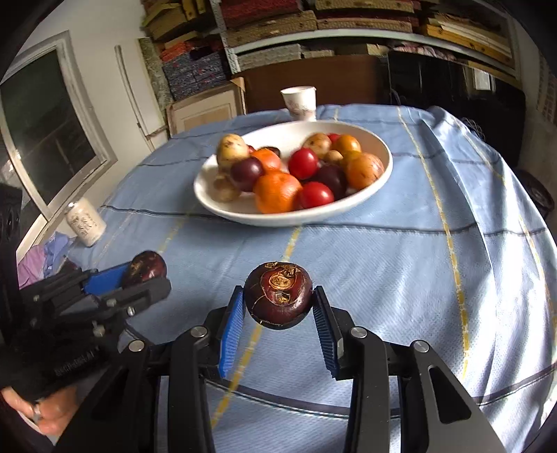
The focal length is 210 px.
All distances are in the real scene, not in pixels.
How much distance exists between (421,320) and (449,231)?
104 mm

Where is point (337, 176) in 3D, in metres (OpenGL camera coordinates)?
(0.056, 0.060, -0.199)

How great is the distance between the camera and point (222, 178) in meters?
0.239

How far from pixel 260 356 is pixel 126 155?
1553 mm

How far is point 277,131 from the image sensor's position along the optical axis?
0.345m

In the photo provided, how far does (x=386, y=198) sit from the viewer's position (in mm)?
221

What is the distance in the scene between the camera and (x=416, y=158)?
0.267 metres

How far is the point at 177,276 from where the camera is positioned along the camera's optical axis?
205mm

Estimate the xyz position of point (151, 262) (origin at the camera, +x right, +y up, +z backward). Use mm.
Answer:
(-95, -18, -138)

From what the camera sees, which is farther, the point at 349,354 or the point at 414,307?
the point at 414,307

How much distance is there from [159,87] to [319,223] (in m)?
1.764

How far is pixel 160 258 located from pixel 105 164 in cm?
145.5

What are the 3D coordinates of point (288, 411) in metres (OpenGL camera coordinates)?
(0.006, -0.114, -0.107)

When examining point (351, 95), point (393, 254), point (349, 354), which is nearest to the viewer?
point (349, 354)

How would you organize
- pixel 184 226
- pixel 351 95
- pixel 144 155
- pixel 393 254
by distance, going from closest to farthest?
pixel 393 254 → pixel 184 226 → pixel 351 95 → pixel 144 155

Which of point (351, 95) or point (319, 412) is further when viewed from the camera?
point (351, 95)

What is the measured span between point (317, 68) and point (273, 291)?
1274 millimetres

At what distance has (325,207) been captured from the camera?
0.569 ft

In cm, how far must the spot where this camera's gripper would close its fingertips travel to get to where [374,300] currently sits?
7.6

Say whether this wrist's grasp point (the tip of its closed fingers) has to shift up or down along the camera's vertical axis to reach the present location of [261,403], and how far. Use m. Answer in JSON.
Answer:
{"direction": "down", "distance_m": 0.076}

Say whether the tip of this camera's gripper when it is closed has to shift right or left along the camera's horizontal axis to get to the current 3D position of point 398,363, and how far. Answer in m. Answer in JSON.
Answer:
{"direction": "right", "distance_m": 0.043}

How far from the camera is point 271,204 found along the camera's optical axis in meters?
0.195

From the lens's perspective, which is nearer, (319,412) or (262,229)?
(319,412)

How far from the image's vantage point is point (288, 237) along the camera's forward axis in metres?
0.211

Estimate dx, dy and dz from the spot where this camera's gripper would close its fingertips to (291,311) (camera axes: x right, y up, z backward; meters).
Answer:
(0.005, -0.001, 0.023)

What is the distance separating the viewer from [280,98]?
1092 mm

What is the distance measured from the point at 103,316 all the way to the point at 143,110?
1664 millimetres
